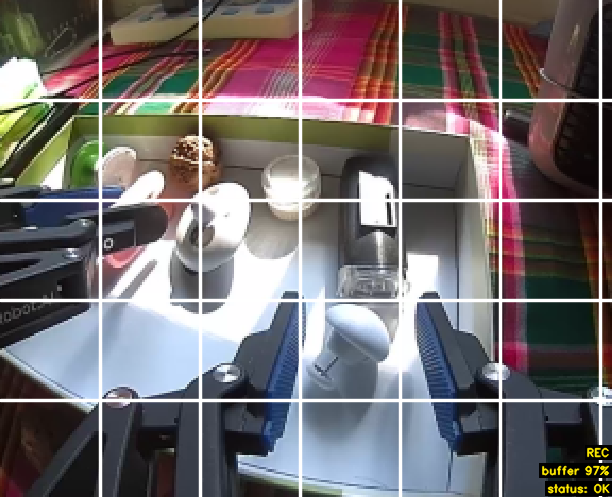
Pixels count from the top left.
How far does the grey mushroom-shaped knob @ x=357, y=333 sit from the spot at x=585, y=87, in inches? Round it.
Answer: 6
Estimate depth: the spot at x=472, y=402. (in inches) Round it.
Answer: 3
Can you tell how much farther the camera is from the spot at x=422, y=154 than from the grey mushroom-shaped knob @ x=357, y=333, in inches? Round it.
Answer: 2
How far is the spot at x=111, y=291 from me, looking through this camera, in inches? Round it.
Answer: 6
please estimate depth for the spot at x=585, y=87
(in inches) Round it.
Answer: 5
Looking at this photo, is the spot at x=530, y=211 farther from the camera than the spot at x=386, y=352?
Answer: Yes
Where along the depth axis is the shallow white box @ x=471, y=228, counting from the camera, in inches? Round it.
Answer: 5
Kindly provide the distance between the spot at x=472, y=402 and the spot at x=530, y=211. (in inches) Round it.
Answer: 5
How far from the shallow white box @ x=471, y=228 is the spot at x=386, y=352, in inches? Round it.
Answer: 2
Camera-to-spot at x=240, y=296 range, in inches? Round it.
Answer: 6
